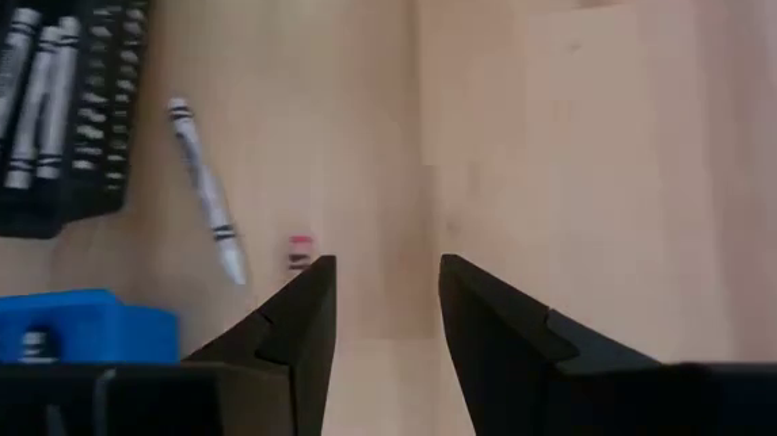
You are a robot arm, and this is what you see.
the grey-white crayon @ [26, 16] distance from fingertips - 0.235 m
